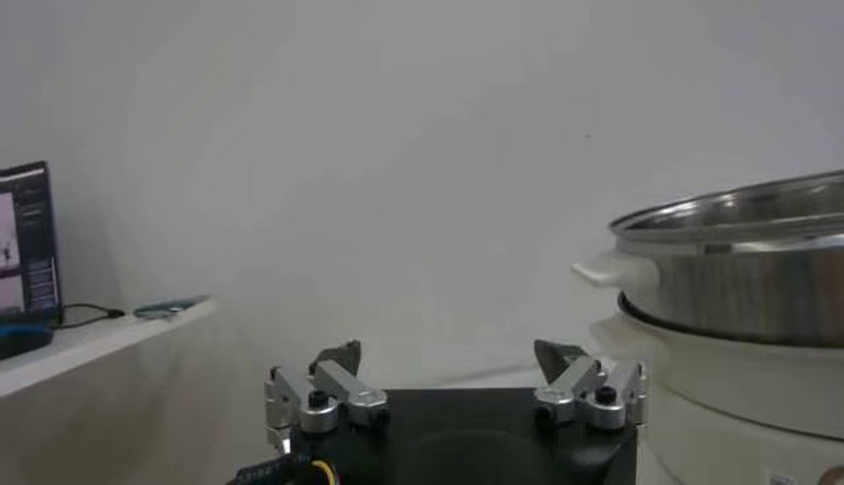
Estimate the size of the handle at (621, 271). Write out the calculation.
True size ≈ 7.1 cm
Edges: (575, 264), (659, 277)
Size in pixels = √((659 − 575)² + (277 − 264)²) = 85 px
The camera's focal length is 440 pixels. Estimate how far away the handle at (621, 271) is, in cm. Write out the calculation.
Distance from the camera = focal length × true size / size in pixels = 440 × 7.1 / 85 = 36.8 cm
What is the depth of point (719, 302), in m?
0.278
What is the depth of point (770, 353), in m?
0.257
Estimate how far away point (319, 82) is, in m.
0.668
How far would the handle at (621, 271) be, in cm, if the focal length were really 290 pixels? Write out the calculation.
Distance from the camera = focal length × true size / size in pixels = 290 × 7.1 / 85 = 24.2 cm
